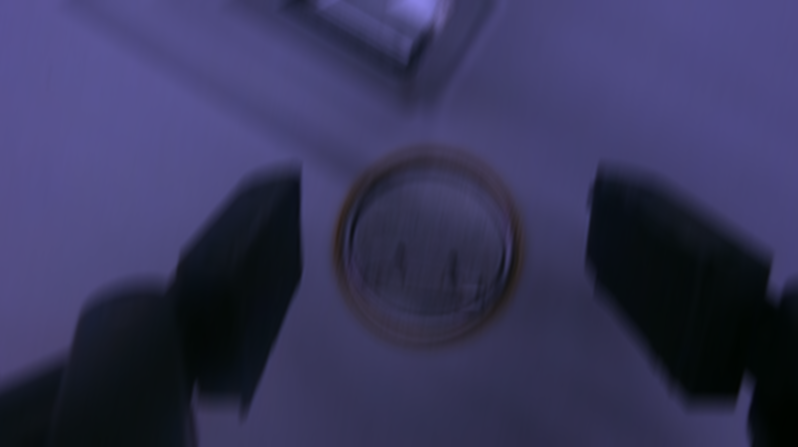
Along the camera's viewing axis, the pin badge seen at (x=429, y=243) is 118 mm out.
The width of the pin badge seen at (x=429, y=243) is 43 mm.
